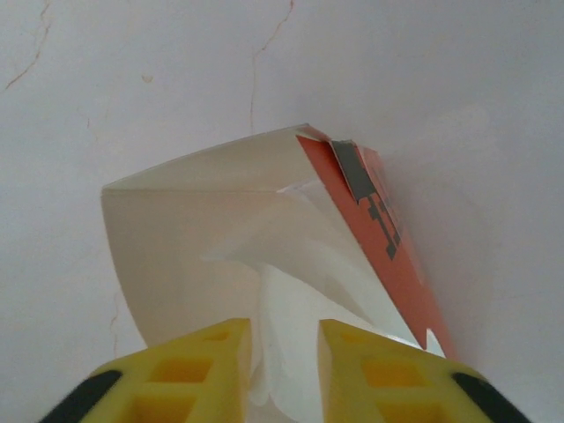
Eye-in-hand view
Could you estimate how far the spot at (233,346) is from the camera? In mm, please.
73mm
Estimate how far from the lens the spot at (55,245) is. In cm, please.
24.5cm
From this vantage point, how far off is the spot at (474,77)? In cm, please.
17.0cm
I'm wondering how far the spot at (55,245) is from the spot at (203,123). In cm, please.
14.2cm
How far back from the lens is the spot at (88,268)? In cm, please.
23.7cm
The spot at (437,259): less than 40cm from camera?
yes
